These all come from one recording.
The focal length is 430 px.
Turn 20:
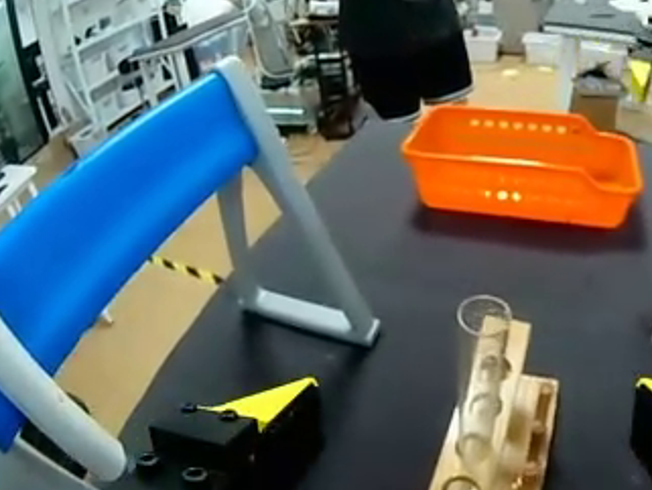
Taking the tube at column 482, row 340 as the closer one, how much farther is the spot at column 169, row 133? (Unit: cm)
10.0

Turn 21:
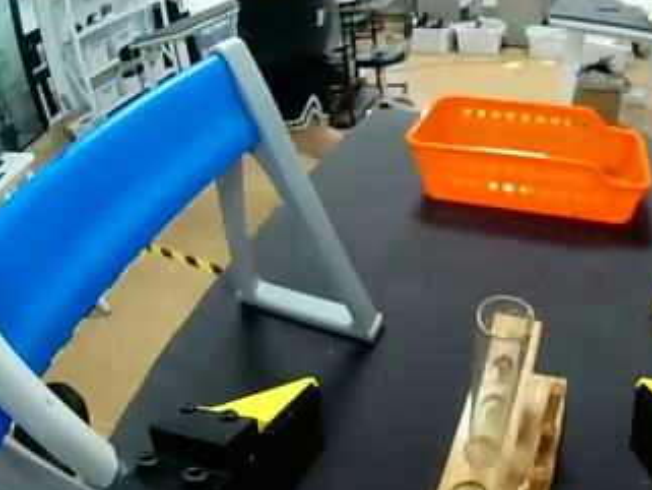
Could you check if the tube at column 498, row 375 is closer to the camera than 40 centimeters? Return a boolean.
True

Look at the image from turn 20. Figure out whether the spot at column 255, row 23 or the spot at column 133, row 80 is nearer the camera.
spot at column 255, row 23

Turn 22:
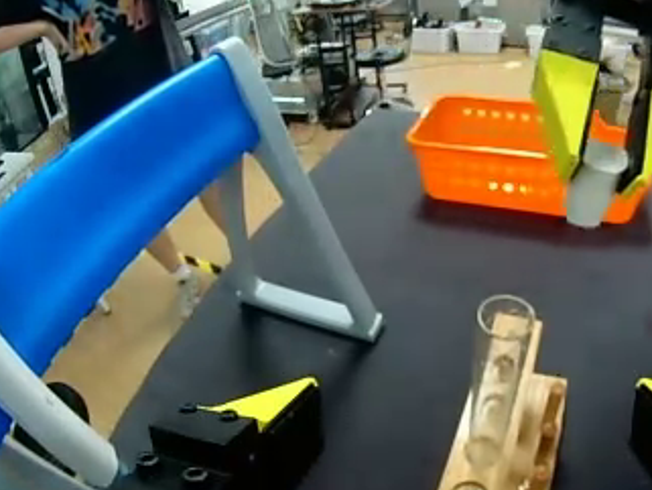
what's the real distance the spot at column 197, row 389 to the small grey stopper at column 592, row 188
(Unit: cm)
39.0

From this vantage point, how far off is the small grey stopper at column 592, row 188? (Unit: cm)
11.6

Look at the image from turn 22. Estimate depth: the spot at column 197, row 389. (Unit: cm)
40.0

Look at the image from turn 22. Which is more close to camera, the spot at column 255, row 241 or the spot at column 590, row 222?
spot at column 590, row 222

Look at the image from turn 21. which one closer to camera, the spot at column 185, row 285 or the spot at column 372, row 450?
spot at column 372, row 450

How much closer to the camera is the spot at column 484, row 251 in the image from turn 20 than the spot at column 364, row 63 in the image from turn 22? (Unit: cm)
194.3

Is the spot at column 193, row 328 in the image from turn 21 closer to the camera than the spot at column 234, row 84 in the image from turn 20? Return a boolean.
False

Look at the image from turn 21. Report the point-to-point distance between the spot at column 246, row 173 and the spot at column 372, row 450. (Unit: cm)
217.0

